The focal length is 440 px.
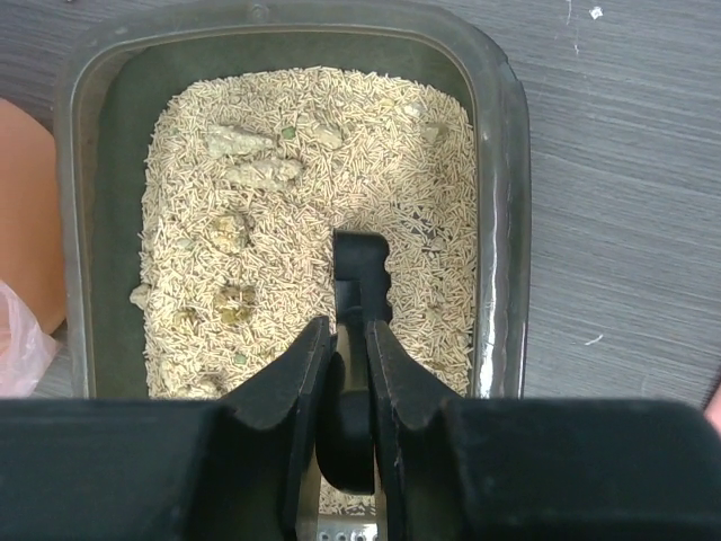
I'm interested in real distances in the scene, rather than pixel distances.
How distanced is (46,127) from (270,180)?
0.19 metres

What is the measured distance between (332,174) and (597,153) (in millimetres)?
172

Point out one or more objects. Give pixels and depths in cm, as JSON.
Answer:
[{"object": "litter box", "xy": [507, 170], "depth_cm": 19.5}, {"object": "grey-green clumps", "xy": [254, 170], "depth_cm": 28.3}, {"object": "black scoop", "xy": [361, 271], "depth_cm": 19.5}]

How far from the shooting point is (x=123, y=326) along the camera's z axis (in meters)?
0.29

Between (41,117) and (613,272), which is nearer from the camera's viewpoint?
(613,272)

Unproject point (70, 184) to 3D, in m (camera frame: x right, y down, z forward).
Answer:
(-0.145, -0.047, 0.223)

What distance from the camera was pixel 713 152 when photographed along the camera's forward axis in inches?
10.78

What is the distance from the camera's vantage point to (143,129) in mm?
293

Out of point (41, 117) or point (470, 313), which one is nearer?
point (470, 313)

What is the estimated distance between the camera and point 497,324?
21.1 cm

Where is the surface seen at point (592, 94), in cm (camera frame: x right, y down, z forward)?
(15.3, -11.7, 28.2)

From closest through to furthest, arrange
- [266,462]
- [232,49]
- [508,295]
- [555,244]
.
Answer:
[266,462] → [508,295] → [232,49] → [555,244]

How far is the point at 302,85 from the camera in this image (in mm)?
290

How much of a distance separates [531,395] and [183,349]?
239 mm

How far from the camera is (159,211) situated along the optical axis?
29.4 cm

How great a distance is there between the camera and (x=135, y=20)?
0.20 m

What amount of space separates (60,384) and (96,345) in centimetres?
12.2

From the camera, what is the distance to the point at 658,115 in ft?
0.91
